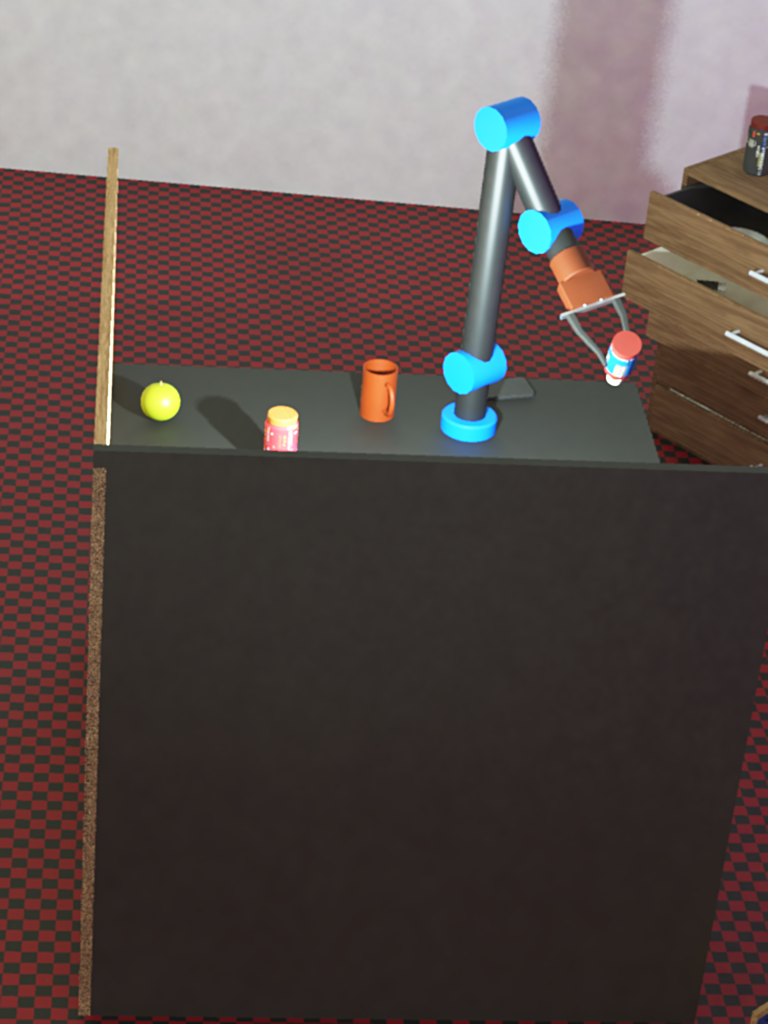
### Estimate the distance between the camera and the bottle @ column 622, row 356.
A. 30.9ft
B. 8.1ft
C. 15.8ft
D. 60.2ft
C

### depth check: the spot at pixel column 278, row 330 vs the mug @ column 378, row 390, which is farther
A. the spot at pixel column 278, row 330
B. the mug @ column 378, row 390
A

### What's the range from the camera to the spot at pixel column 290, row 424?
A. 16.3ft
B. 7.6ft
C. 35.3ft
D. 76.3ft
A

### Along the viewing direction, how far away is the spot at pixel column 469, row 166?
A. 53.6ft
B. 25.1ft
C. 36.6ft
B

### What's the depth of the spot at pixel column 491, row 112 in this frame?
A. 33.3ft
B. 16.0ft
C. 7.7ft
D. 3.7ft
B

